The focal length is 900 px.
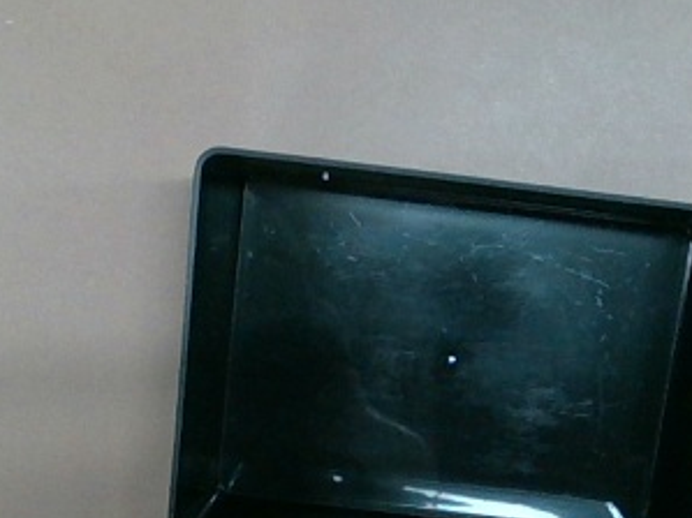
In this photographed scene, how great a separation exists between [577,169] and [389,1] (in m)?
0.16

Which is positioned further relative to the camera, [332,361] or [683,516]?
[332,361]

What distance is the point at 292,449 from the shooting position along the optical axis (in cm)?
60.9

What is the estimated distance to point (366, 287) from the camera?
1.965ft

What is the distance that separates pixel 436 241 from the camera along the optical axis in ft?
1.95

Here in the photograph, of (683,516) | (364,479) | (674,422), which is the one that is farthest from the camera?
(364,479)

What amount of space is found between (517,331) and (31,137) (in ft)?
1.13

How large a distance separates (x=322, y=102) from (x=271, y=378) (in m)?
0.18

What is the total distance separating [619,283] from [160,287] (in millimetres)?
306

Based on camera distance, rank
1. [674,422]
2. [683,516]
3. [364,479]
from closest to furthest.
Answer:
1. [683,516]
2. [674,422]
3. [364,479]

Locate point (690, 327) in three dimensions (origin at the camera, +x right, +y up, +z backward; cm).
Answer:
(22.4, -4.4, -56.8)

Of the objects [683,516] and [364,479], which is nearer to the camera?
[683,516]

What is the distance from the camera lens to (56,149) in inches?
24.02

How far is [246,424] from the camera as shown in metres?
0.61

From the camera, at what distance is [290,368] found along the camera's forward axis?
606 mm

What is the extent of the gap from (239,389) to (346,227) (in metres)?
0.13

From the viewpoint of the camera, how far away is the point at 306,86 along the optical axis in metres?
0.60

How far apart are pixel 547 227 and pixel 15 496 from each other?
16.20 inches

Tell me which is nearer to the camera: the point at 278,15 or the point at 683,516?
the point at 683,516

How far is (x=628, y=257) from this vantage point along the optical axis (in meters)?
0.59

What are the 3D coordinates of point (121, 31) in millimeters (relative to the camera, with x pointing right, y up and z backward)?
(-143, 145, -603)

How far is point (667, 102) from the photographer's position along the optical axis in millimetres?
581

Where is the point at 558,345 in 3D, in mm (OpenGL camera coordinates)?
(143, -58, -593)
